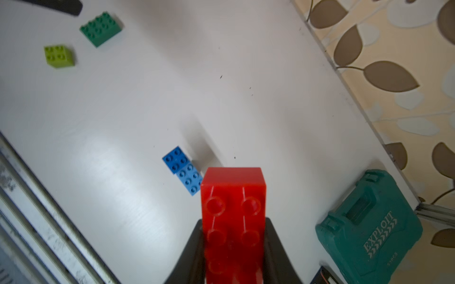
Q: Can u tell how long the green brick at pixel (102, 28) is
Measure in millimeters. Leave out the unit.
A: 64
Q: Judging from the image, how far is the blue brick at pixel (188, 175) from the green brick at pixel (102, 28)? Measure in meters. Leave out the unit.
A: 0.340
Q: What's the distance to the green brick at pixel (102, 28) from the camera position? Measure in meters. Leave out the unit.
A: 0.332
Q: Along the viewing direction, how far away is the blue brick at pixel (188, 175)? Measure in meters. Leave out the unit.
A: 0.298
